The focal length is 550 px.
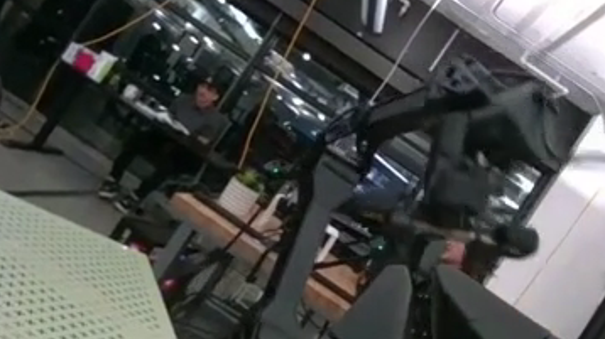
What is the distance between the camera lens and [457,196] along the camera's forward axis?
21.46 inches

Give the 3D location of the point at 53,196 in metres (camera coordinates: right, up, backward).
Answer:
(-1.597, -0.182, -3.764)

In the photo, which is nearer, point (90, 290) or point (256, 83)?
point (90, 290)

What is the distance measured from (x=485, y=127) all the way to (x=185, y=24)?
14.627ft

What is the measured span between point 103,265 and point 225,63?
4.19 m

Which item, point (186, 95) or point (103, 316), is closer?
point (103, 316)

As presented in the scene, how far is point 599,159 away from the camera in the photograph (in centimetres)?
403.5

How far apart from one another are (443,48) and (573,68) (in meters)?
1.14

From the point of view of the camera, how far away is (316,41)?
15.155ft

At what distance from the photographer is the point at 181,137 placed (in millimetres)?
4453

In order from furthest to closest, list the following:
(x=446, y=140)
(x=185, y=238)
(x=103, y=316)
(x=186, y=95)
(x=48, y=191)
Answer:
1. (x=186, y=95)
2. (x=48, y=191)
3. (x=185, y=238)
4. (x=446, y=140)
5. (x=103, y=316)

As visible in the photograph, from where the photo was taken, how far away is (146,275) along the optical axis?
62.4cm

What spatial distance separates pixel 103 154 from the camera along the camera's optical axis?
183.68 inches

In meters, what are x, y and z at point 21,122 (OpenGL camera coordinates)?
(-2.218, 0.368, -4.689)

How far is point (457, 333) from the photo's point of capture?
0.08 metres

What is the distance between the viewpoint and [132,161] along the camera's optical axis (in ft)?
14.90

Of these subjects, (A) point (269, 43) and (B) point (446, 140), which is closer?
(B) point (446, 140)

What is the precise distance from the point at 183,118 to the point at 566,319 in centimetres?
339.9

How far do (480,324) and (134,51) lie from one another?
492.8 centimetres

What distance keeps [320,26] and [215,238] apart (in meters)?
3.07

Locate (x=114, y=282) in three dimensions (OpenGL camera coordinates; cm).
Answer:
(-18.5, -11.3, -56.4)

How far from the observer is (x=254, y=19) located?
4699 millimetres

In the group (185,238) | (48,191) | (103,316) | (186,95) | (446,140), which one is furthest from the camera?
(186,95)
